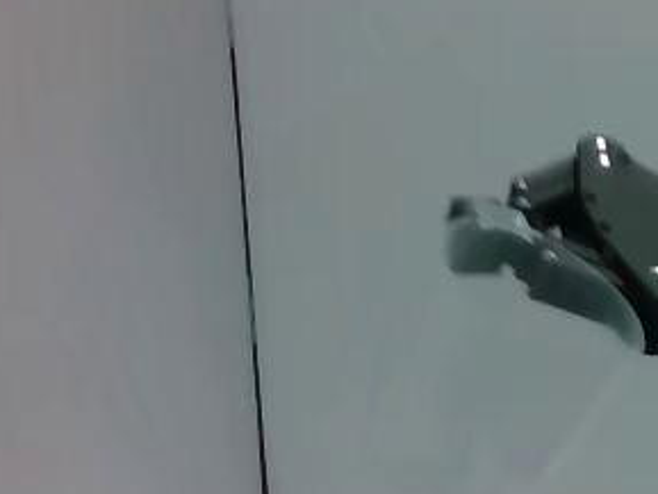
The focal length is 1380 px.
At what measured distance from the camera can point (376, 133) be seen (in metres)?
0.894

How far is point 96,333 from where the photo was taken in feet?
2.498

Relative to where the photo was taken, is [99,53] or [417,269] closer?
[99,53]

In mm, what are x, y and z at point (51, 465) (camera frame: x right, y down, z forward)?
(-139, 111, 719)

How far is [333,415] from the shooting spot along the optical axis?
932mm

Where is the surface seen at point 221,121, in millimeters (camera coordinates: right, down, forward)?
(-69, -81, 909)

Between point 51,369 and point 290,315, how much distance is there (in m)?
0.243

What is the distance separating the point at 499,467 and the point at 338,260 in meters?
0.173

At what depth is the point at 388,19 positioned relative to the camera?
2.891ft

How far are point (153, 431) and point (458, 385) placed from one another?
0.663 feet

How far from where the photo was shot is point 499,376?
0.887m

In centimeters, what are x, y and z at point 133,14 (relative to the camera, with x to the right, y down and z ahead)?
(-11.0, -13.2, 80.5)

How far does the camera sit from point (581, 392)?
2.853 ft

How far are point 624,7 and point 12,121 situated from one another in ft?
1.200

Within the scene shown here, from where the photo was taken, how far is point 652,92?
0.829 meters

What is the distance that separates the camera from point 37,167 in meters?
0.714

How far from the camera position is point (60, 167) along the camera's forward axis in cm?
73.4

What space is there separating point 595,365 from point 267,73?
28.5 cm

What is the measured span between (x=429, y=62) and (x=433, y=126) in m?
0.040
